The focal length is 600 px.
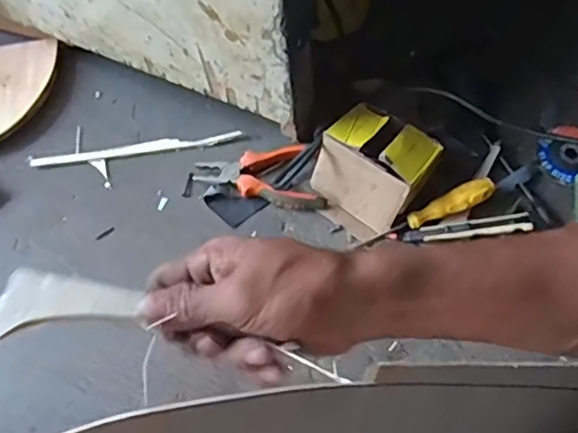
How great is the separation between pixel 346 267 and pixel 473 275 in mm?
72

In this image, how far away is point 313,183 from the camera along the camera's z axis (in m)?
0.72

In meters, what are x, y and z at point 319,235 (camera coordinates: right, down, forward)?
(0.035, 0.022, 0.703)

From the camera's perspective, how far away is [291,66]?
61.9 cm

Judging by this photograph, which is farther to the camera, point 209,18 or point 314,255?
point 209,18

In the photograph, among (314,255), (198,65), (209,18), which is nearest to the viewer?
(314,255)

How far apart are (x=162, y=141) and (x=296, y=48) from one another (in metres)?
0.24

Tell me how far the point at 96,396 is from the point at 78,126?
0.34m

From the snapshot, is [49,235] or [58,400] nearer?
[58,400]

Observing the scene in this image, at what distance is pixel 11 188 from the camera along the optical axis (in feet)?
2.38

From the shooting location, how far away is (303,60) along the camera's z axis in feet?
2.10

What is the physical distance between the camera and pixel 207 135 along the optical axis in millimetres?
761

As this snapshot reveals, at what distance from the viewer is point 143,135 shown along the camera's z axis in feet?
2.51

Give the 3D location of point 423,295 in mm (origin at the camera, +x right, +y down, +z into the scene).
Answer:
(75, 44, 335)

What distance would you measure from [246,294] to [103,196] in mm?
461

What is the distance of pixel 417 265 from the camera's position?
0.34 metres

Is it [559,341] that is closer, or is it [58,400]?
[559,341]

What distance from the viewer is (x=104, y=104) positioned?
783mm

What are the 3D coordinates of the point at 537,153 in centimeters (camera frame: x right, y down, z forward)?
(30.4, -7.7, 73.3)

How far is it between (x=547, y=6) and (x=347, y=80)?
36.9cm

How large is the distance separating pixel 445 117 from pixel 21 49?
1.846 ft

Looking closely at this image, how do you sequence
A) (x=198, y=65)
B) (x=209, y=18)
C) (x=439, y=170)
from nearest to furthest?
(x=209, y=18) → (x=198, y=65) → (x=439, y=170)

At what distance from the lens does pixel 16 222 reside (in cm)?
71.0
